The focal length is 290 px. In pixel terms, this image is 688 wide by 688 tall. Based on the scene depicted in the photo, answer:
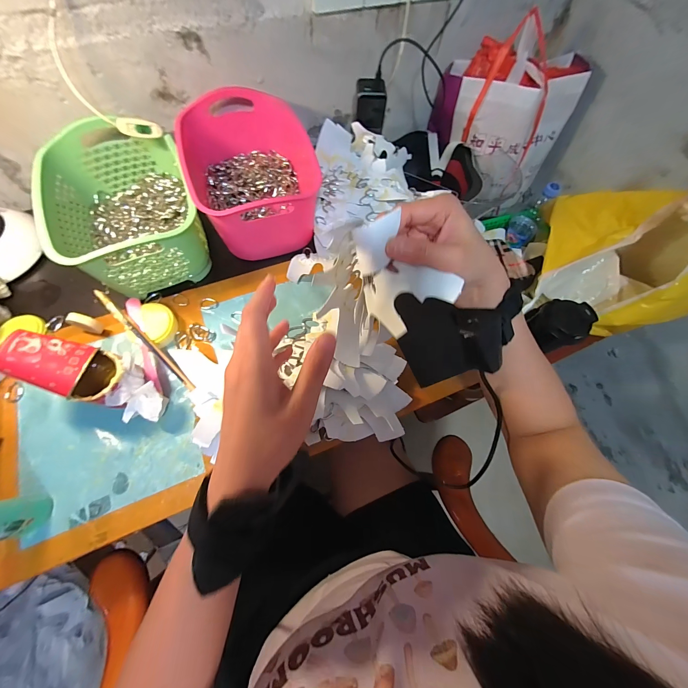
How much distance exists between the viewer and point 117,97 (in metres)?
0.456

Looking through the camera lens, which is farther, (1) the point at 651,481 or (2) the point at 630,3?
(1) the point at 651,481

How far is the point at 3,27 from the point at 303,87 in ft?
1.318

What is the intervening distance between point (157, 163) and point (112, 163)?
2.69 inches

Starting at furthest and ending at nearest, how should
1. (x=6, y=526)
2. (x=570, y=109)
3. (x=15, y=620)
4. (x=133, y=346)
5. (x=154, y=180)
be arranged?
(x=15, y=620), (x=570, y=109), (x=154, y=180), (x=133, y=346), (x=6, y=526)

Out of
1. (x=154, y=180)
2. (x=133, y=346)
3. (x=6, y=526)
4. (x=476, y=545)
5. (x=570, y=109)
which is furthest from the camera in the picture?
(x=570, y=109)

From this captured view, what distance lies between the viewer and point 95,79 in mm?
428

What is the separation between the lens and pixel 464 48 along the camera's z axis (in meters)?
0.591

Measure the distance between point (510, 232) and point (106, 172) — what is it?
0.899 meters

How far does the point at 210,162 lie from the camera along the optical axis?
0.538m

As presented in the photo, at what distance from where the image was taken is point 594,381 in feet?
2.977

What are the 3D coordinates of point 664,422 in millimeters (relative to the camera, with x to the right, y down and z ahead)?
(815, 198, 738)

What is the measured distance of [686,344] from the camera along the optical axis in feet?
2.217

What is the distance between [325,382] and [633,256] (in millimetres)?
870

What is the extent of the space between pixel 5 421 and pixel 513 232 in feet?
3.506

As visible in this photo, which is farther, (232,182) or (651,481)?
(651,481)

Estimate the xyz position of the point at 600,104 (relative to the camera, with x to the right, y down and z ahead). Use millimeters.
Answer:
(571, -533, 646)

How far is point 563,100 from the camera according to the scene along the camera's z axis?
61.8 cm

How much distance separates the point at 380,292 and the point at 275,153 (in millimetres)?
496

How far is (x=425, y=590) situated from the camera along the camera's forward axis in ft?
0.833

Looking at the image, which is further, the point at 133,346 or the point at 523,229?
the point at 523,229

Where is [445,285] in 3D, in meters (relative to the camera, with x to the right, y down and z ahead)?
(0.087, -0.050, 0.248)

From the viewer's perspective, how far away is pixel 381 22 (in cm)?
50.1
